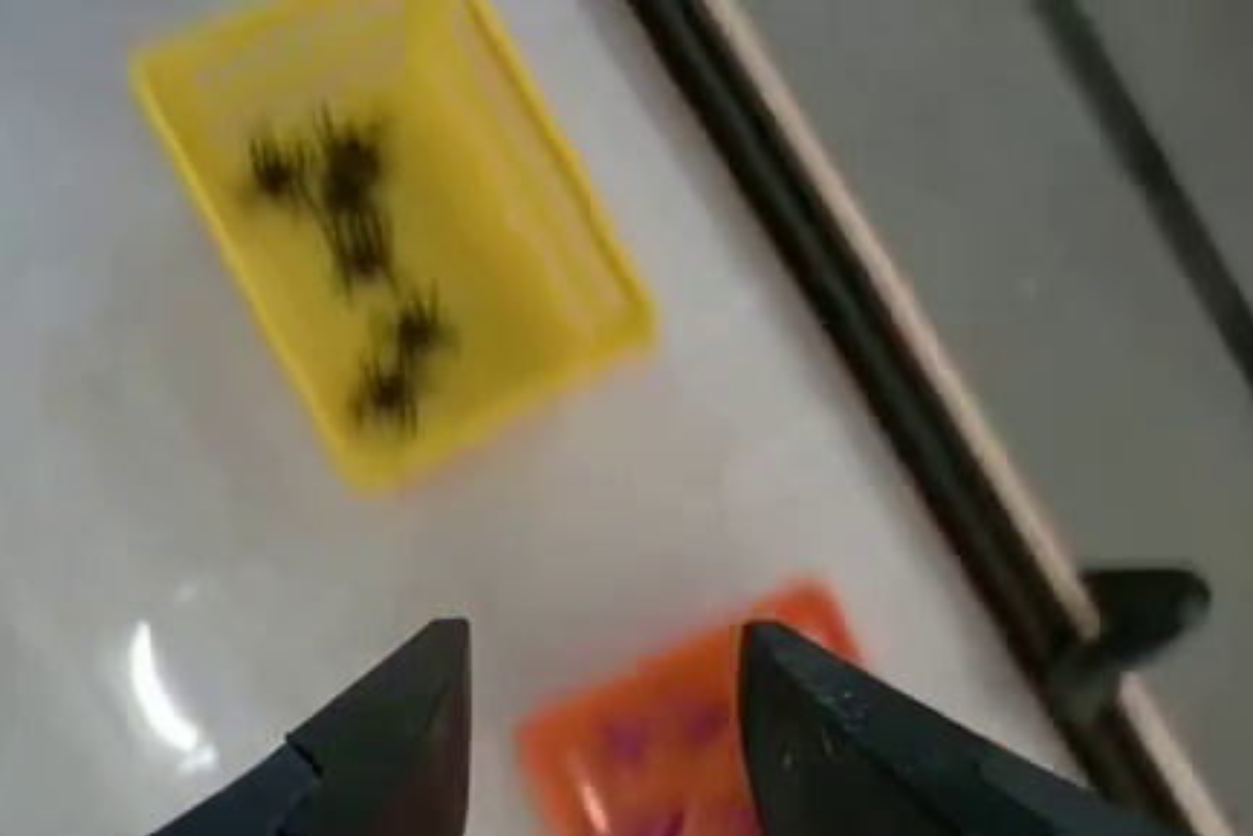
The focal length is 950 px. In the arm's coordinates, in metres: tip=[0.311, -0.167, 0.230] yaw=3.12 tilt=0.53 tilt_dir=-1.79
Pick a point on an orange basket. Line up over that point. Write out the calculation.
Orange basket: pixel (588, 724)
Going straight down, the gripper lands at: (494, 674)
Gap right in the image ≈ 0.033 m
Gap up in the image ≈ -0.018 m
Image right, in the arm's axes = (cos(yaw), sin(yaw)) = (cos(3.12), sin(3.12)) = (-1.000, 0.022)
Image up, in the arm's axes = (-sin(yaw), cos(yaw)) = (-0.022, -1.000)
Move = gap right · image right + gap up · image up = 0.033 · (-1.000, 0.022) + (-0.018) · (-0.022, -1.000) = (-0.033, 0.019) m
New position = tip + move = (0.311, -0.167) + (-0.033, 0.019) = (0.278, -0.148) m
Distance to move = √((-0.033)² + 0.019²) = 0.038 m
Lined up to begin with (within 0.02 m)? 0.038 ≥ 0.02, so no
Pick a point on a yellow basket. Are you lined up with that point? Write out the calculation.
Yellow basket: pixel (574, 261)
Going straight down, the gripper lands at: (494, 674)
Gap right in the image ≈ 0.025 m
Gap up in the image ≈ 0.144 m
Image right, in the arm's axes = (cos(yaw), sin(yaw)) = (cos(3.12), sin(3.12)) = (-1.000, 0.022)
Image up, in the arm's axes = (-sin(yaw), cos(yaw)) = (-0.022, -1.000)
Move = gap right · image right + gap up · image up = 0.025 · (-1.000, 0.022) + 0.144 · (-0.022, -1.000) = (-0.028, -0.143) m
New position = tip + move = (0.311, -0.167) + (-0.028, -0.143) = (0.283, -0.310) m
Distance to move = √((-0.028)² + (-0.143)²) = 0.146 m
Lined up (within 0.02 m)? 0.146 ≥ 0.02, so no
